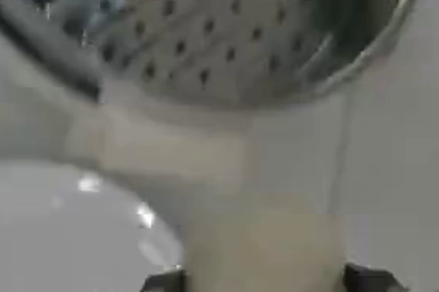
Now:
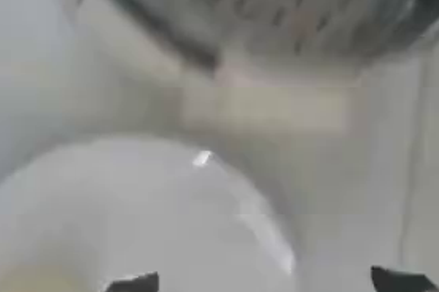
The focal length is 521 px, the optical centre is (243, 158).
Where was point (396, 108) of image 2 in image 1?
[321, 137]
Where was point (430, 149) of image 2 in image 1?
[353, 181]
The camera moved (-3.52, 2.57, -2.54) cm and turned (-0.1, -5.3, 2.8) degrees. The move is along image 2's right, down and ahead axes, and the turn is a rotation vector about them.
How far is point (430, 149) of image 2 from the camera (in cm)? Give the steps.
In image 1: (353, 181)
Lens distortion: small
Corrected for the turn = (353, 181) rotated by (0.1, 5.3, -2.8) degrees = (405, 174)
Disparity in x = 405 − 430 = -25 px
Pixels from centre = 405 − 243 = 162 px
Depth = (focal length × move right − pixels from centre × move ahead) / disparity = (521 × (-3.52) − 162 × (-2.54)) / (-25) = (-1833.92 − (-411.48)) / (-25) = -1422.44 / (-25) = 56.9 cm
